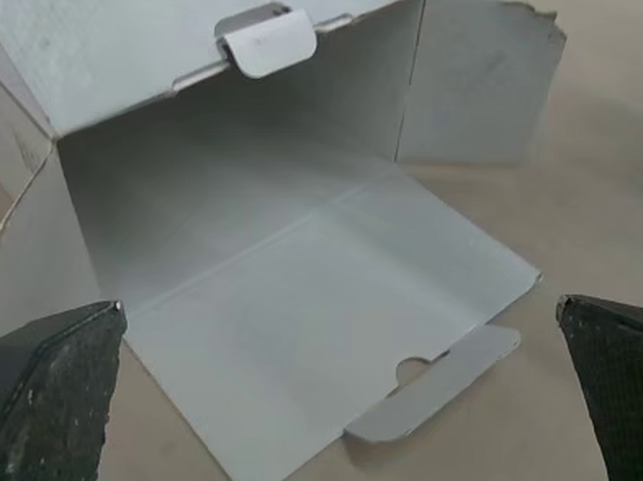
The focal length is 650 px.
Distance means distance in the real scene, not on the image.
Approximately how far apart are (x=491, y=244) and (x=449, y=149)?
2.30 inches

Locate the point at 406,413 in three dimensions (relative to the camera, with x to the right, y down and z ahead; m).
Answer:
(0.029, 0.058, 0.214)

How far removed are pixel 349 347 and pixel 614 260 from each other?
0.125 m

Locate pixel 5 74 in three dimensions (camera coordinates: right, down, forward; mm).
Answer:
(-93, -49, 189)

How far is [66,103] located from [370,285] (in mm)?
131

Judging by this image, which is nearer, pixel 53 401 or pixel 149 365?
pixel 53 401

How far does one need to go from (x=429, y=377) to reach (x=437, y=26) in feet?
0.469

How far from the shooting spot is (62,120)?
0.177m

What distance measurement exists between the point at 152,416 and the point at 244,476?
0.038 metres

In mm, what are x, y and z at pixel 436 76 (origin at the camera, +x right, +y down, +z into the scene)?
(50, -71, 285)

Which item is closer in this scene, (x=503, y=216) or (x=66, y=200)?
(x=66, y=200)

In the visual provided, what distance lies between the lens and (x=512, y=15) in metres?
0.267

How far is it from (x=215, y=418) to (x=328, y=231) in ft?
0.325

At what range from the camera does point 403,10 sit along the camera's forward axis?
26.6 cm

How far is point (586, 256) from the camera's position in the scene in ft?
0.899

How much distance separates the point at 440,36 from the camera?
0.894 feet

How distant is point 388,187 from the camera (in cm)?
29.9

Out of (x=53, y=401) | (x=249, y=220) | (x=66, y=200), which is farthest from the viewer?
(x=249, y=220)

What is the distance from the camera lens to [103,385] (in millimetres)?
90

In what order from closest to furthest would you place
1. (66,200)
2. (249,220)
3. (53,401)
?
1. (53,401)
2. (66,200)
3. (249,220)

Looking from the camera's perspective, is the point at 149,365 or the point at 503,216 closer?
the point at 149,365

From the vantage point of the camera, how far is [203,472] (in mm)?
195

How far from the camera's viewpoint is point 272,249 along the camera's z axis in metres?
0.266
